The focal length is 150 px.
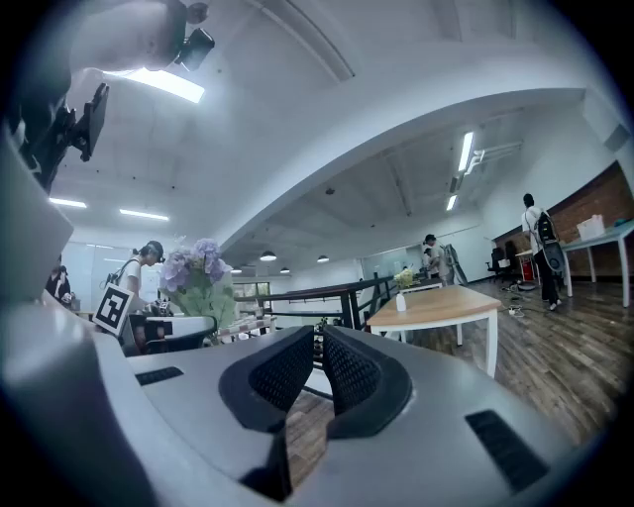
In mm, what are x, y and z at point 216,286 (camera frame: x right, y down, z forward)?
(-166, 56, 216)

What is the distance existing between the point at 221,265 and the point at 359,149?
1.400m

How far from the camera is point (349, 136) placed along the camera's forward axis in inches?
45.84

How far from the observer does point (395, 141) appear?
3.421 ft

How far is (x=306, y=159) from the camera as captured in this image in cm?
147.5

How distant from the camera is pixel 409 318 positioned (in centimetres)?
78.9

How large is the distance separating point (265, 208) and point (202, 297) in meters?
1.867

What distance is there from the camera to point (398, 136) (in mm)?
986

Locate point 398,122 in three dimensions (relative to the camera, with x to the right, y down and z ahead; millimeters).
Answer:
(644, -1038, 878)

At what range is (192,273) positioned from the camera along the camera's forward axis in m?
0.195

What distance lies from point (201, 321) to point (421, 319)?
38.41 inches

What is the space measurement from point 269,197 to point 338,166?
96.2cm

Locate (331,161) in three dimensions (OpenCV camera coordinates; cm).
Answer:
(12.8, -84.7, 126.8)

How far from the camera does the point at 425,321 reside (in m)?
0.683

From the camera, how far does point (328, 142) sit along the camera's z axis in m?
1.309

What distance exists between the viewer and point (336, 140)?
1.249 meters
